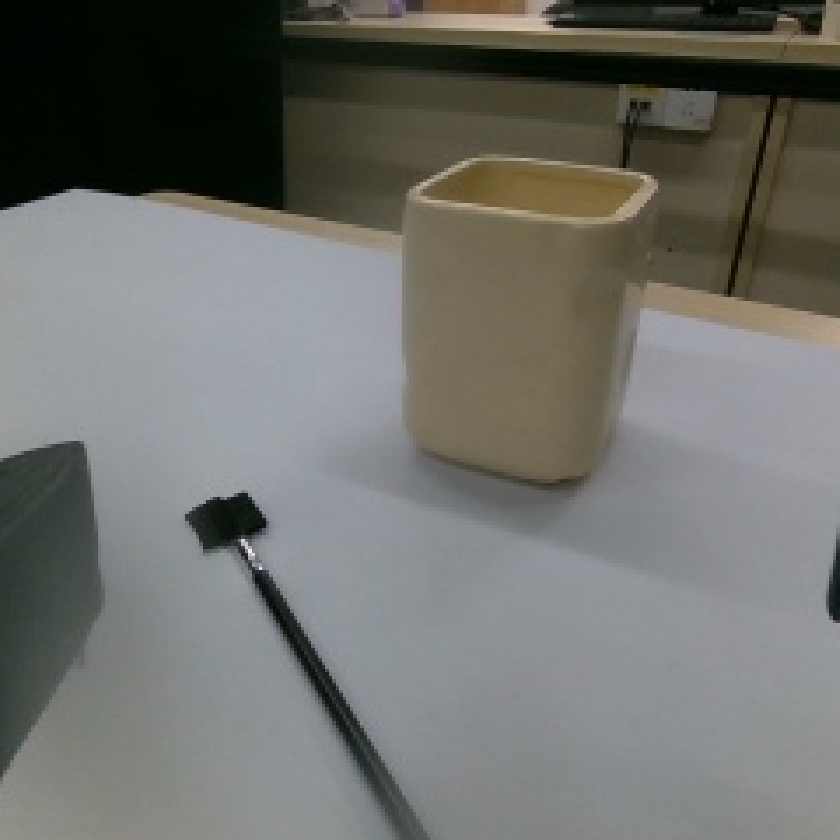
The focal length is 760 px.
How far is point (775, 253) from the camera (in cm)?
143.0
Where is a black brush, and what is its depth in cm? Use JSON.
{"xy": [229, 519], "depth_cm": 28.2}
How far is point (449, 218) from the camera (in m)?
0.262
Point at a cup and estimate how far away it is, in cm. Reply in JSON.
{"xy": [526, 253], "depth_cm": 25.3}
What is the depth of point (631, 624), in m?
0.241
